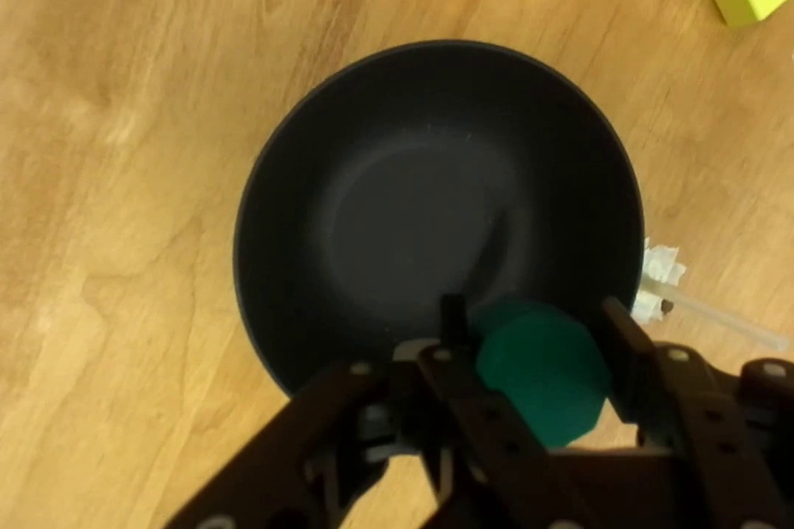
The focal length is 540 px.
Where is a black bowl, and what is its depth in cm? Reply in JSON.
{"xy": [442, 184], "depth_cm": 27.8}
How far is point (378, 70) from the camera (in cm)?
20.4
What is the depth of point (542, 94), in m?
0.220
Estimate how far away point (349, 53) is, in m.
0.260
